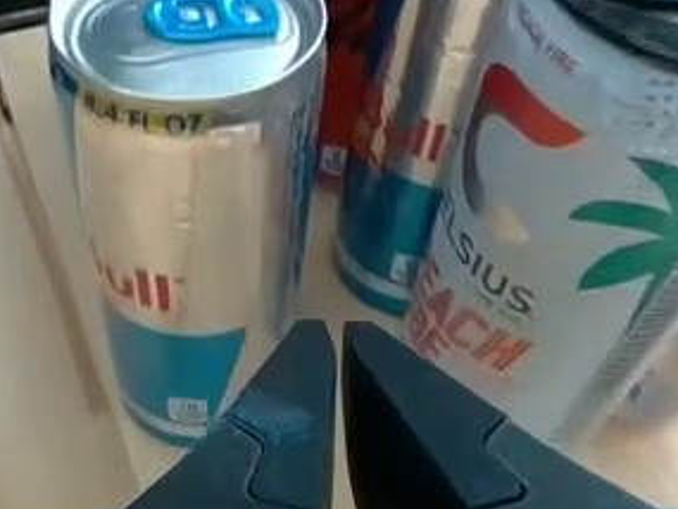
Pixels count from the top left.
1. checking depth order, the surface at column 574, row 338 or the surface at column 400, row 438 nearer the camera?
That's the surface at column 400, row 438.
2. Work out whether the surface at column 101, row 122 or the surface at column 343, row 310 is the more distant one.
The surface at column 343, row 310 is the farther one.
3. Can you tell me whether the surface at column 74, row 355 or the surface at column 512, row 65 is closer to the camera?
That would be the surface at column 512, row 65.
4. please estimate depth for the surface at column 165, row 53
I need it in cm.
13.0cm, roughly.
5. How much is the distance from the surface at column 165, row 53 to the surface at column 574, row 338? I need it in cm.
I get 9.4cm.
